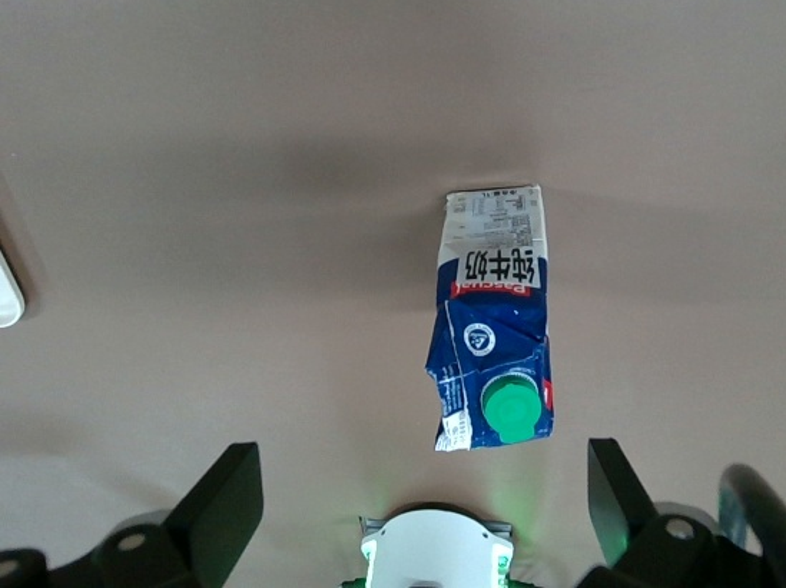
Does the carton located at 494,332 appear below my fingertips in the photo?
No.

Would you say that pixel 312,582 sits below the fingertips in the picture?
Yes.

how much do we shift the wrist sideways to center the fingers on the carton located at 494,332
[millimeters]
Right: 30 millimetres.

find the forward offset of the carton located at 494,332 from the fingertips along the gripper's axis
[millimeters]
134 millimetres.

